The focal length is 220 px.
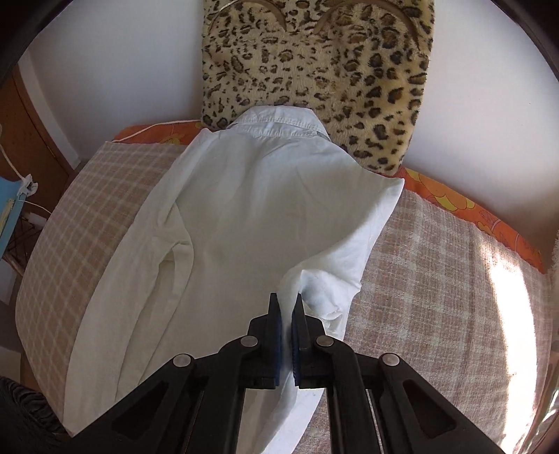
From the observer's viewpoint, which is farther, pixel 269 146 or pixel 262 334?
pixel 269 146

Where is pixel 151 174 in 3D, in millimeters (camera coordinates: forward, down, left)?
(298, -111, 216)

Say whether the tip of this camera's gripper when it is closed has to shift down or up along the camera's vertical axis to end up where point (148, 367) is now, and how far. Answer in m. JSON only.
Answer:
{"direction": "down", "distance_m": 0.090}

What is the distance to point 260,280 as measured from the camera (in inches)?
8.17

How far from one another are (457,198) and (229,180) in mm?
368

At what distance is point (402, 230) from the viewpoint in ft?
0.753

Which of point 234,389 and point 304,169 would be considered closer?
point 234,389

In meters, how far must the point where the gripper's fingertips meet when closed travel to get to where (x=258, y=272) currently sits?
0.086

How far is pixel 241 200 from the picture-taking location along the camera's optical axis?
245 millimetres

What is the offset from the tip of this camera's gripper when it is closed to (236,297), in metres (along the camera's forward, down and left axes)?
(0.071, 0.018, 0.045)

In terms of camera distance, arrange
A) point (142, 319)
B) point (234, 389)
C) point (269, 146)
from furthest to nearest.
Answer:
point (269, 146) → point (142, 319) → point (234, 389)

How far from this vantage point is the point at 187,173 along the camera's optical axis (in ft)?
0.812

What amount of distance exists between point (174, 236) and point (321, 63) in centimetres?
29.7

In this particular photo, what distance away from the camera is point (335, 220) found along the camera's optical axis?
23.5cm

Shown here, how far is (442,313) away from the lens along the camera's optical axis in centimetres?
18.2

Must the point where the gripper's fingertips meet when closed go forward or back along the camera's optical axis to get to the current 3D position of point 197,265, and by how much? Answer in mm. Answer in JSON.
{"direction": "forward", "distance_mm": 85}

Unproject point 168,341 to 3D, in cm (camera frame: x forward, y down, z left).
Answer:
(17.8, 10.2, 11.4)

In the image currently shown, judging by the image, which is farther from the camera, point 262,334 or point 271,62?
point 271,62

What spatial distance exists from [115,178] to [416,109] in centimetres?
51.3

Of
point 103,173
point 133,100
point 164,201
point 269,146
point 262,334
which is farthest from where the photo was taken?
point 133,100

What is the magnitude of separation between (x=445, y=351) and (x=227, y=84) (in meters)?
0.490

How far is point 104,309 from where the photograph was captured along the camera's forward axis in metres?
0.177

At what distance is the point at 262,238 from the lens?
0.230 meters

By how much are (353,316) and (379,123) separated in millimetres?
244

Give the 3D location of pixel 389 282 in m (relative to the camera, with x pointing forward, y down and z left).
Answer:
(0.203, 0.044, -0.114)

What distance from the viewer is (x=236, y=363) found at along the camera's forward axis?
2.47 inches

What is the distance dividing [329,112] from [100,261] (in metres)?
0.389
